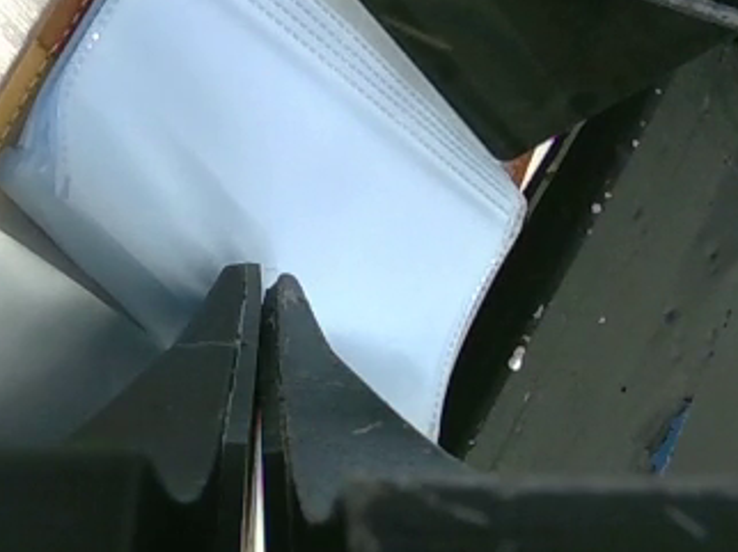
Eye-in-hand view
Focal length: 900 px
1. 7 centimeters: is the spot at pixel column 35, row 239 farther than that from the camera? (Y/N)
Y.
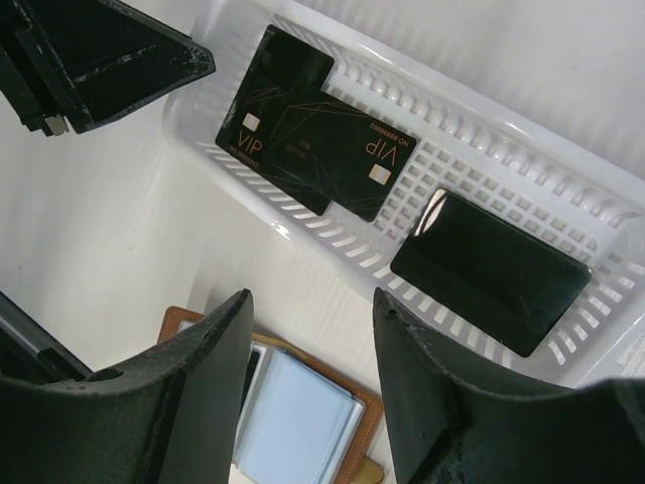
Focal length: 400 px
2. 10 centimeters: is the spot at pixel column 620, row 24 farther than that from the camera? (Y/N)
Y.
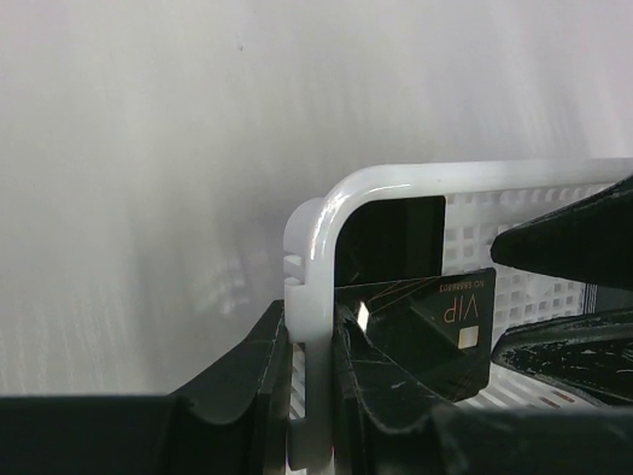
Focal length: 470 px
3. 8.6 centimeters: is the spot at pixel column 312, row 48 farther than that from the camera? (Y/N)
Y.
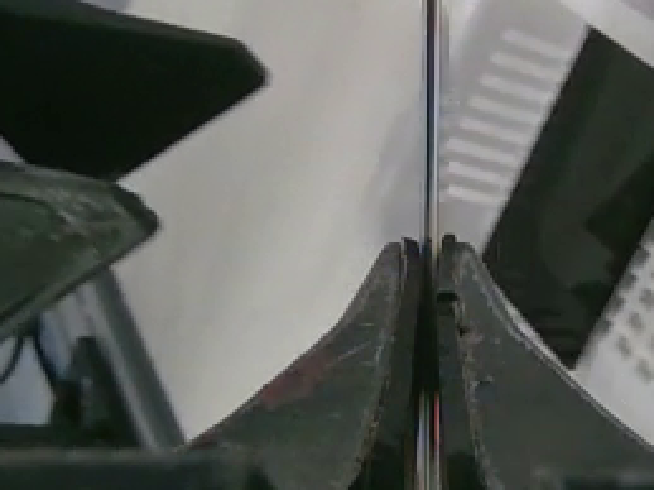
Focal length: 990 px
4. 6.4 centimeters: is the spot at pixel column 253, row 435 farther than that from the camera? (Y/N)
Y.
